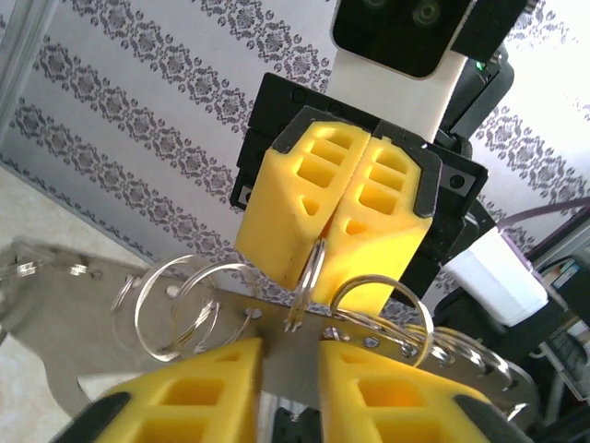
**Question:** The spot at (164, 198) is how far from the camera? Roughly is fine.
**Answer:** ~751mm.

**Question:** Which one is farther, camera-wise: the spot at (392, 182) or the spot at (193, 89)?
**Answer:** The spot at (193, 89).

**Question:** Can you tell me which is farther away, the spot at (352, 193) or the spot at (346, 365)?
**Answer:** The spot at (352, 193).

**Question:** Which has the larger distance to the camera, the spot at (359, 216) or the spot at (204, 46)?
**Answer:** The spot at (204, 46).

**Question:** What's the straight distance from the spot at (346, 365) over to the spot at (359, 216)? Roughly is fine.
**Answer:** ~37mm.

